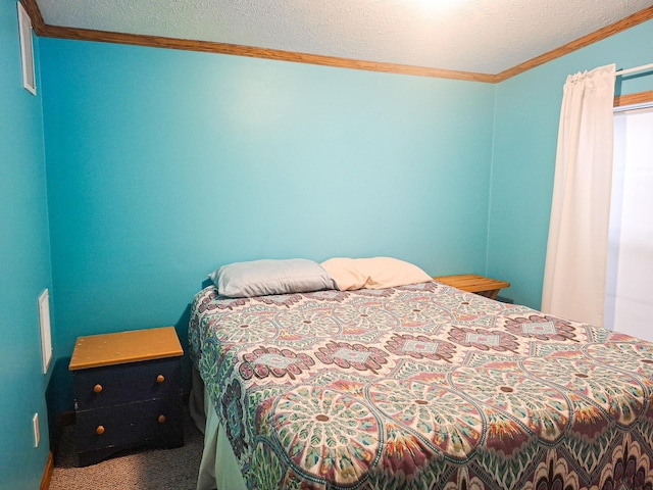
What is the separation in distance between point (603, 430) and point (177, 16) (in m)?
2.70

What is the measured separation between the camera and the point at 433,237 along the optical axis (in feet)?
11.7

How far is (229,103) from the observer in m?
2.92

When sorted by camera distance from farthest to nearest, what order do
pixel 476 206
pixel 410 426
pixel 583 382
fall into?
pixel 476 206 > pixel 583 382 > pixel 410 426

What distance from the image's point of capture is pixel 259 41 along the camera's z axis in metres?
2.81

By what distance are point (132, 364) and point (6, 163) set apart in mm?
1145

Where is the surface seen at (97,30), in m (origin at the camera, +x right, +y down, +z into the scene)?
(-1.33, -1.24, 2.58)

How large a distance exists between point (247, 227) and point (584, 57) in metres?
2.43

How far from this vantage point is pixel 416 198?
11.5 feet

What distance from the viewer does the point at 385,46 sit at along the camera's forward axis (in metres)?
2.91

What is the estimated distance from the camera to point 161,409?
93.9 inches

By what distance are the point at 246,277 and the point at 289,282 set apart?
10.3 inches

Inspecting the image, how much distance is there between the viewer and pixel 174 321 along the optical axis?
9.55 ft

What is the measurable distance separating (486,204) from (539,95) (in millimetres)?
921

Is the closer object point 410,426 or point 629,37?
point 410,426

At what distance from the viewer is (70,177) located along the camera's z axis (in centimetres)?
262

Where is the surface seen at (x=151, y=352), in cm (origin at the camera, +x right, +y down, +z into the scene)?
(-93, 57, 237)

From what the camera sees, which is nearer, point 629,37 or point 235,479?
point 235,479

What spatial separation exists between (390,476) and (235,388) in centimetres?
74

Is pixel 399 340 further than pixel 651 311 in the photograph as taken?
No

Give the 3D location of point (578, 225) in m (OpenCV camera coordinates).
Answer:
(1.60, -0.13, 2.83)

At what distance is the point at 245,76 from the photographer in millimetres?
2938

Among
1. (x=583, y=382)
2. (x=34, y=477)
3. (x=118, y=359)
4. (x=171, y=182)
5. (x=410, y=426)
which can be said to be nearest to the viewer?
(x=410, y=426)
